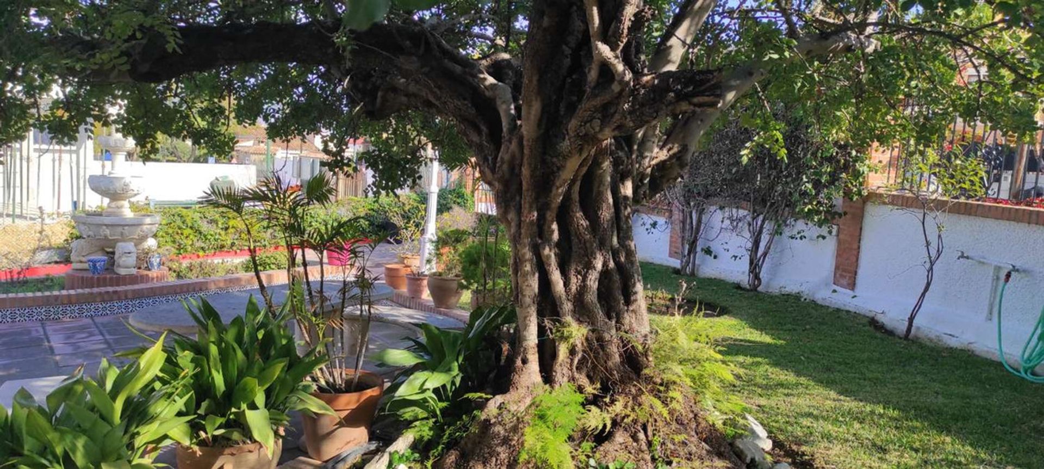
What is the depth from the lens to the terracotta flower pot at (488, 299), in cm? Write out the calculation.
Edge pixels: (470, 299), (507, 299)
Actual span across the view: about 34.8 cm
Apparent span = 507 - 470 = 37 px
Focal length: about 750 px
Depth = focal length * actual span / apparent span = 750 * 34.8 / 37 = 705.4 cm
